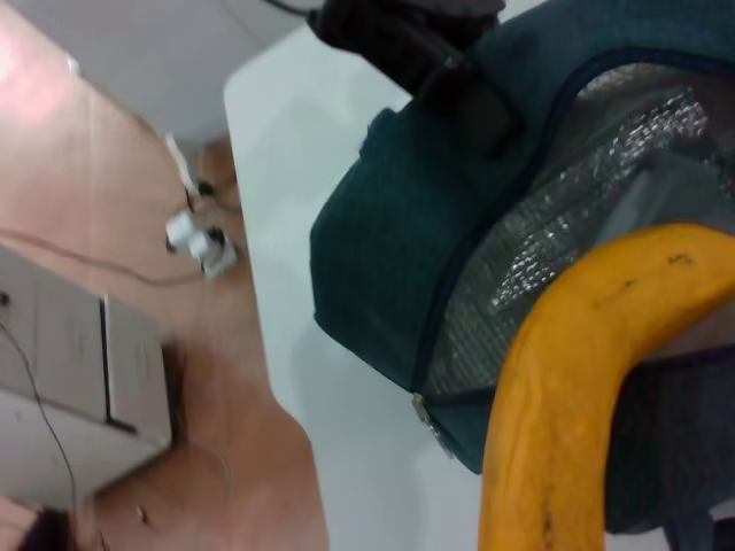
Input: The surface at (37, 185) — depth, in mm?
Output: 2412
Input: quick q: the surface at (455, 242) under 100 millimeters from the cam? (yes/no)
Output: no
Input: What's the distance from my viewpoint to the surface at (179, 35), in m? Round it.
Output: 1.50
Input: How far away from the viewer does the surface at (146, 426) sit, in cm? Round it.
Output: 152
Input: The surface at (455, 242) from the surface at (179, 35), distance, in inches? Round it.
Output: 56
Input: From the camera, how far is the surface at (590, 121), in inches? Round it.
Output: 10
